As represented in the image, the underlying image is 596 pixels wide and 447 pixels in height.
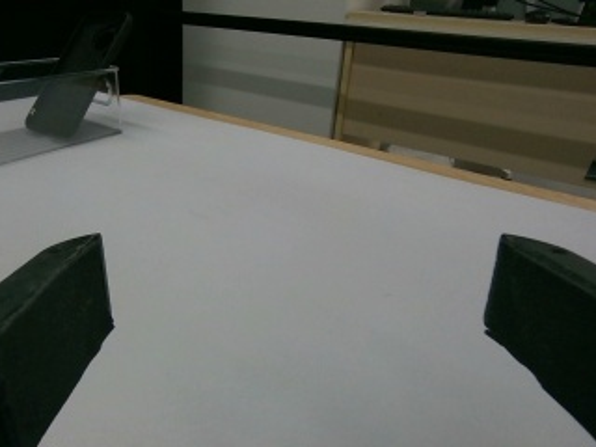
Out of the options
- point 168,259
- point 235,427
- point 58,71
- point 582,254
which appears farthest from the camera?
point 58,71

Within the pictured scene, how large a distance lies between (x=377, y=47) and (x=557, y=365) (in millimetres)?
1462

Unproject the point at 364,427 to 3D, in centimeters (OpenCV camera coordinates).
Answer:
(2.6, 8.2, 16.5)

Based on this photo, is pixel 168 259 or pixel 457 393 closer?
pixel 457 393

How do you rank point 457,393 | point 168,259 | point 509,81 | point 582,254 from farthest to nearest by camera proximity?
point 509,81
point 582,254
point 168,259
point 457,393

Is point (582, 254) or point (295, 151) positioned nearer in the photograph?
point (582, 254)

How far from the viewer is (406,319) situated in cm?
22.5

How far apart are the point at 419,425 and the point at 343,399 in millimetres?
31

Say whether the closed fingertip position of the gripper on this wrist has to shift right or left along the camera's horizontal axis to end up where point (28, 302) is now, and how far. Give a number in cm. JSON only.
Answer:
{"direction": "left", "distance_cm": 4.1}

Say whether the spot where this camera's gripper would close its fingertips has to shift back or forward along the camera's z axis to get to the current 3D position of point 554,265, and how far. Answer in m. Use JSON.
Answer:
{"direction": "back", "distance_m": 0.027}

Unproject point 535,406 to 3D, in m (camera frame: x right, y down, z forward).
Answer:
(0.102, 0.079, 0.183)

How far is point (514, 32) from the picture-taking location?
1.163m

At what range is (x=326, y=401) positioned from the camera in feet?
0.569

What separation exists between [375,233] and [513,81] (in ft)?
3.853

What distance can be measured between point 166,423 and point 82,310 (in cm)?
10.1

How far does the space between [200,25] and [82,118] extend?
3.540 ft

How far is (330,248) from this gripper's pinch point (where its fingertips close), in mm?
170

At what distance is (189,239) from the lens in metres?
0.273

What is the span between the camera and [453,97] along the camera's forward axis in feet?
4.385

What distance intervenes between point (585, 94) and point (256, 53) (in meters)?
1.077

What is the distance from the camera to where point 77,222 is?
278mm

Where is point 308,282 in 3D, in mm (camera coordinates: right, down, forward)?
(6, 35, 245)

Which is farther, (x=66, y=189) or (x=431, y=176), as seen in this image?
(x=431, y=176)

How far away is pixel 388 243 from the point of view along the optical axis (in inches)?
11.62

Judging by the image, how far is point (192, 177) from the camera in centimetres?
36.3

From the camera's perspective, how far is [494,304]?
3.93 inches

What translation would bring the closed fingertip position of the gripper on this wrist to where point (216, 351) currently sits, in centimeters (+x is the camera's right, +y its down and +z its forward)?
(-3.7, 5.3, 7.8)
